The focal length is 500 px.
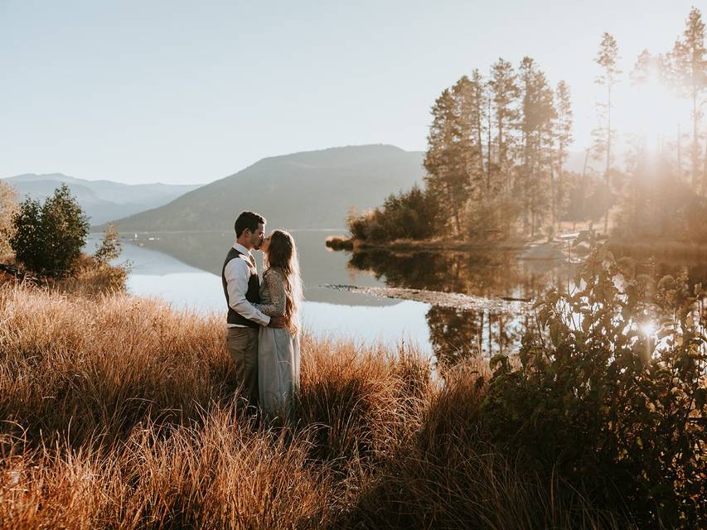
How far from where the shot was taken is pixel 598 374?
2877 mm

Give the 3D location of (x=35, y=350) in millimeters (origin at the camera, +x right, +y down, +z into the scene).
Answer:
(-3621, 976, 5702)

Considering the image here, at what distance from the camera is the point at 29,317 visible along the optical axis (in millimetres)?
6453

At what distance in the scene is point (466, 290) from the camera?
64.8ft

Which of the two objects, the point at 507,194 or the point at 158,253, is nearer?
the point at 507,194

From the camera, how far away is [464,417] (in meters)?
4.64

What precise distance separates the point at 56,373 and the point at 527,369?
431 centimetres

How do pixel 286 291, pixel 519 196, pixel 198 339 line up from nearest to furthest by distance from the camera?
1. pixel 286 291
2. pixel 198 339
3. pixel 519 196

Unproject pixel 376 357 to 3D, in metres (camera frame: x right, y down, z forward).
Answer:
(0.31, 1.24, 6.70)

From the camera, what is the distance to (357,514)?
3.48 m

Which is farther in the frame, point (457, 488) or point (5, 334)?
point (5, 334)

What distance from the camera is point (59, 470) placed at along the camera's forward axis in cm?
297

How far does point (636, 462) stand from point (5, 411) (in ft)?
15.2

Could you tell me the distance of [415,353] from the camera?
7.09 m

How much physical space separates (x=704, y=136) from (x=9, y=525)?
167ft

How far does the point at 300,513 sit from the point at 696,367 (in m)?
2.39

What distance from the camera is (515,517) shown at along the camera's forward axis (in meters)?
2.85

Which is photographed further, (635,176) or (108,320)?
(635,176)

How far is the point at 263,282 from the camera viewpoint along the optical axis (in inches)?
218

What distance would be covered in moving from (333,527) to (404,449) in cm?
109

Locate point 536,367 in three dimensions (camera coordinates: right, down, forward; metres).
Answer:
(1.18, 0.66, 3.20)

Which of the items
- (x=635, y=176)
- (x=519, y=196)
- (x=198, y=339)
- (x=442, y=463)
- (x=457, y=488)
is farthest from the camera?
(x=519, y=196)

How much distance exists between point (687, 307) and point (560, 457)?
1130mm
